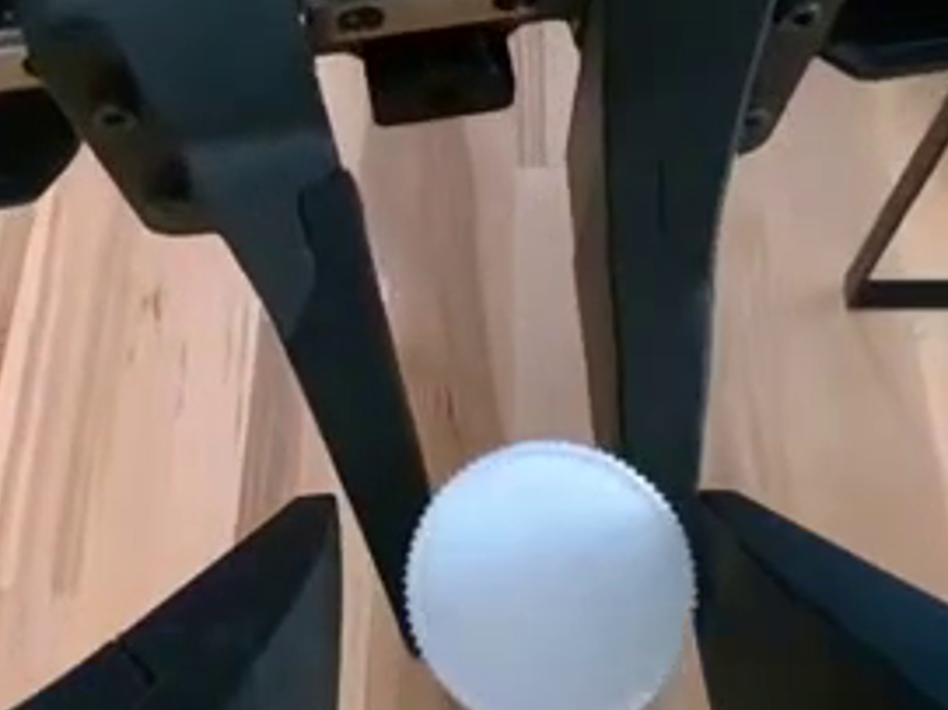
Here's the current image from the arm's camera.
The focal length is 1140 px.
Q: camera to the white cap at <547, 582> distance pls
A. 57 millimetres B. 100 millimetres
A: B. 100 millimetres
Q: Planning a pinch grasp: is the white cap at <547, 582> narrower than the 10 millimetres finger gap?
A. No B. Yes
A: A. No
